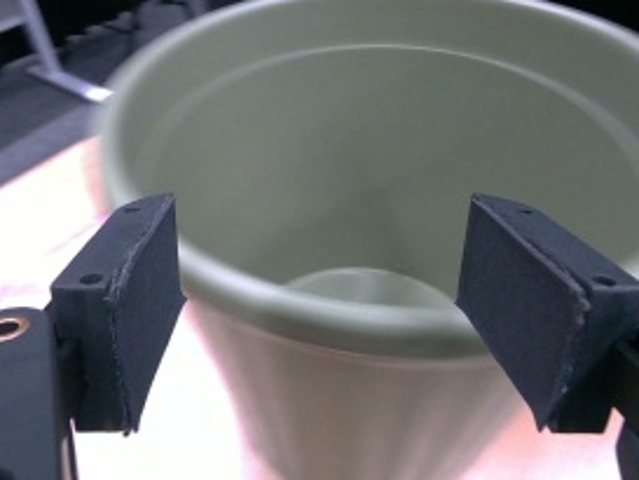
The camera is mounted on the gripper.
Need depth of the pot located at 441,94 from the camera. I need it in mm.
273 mm from the camera.
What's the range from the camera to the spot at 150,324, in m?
Depth: 0.086 m.
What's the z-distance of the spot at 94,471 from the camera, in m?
It's 0.279 m away.
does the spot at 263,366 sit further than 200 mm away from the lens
no
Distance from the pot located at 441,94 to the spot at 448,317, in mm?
It's about 185 mm.
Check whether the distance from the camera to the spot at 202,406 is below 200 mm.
no
